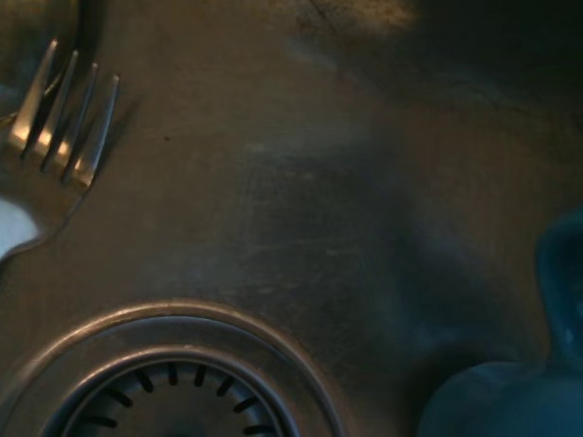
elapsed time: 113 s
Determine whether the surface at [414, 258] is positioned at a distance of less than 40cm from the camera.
Yes.
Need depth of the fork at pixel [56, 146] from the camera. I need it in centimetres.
20.4cm.
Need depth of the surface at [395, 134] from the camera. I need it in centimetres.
21.2cm.
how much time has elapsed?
113 s
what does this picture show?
it's a dim view into a metal sink with a fork on the left, a round drain at the bottom and a smooth blue object on the right.
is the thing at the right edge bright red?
no, it's blue
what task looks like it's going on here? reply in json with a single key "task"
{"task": "clearing or washing dishes in a sink"}
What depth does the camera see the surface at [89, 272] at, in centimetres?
20.4cm.
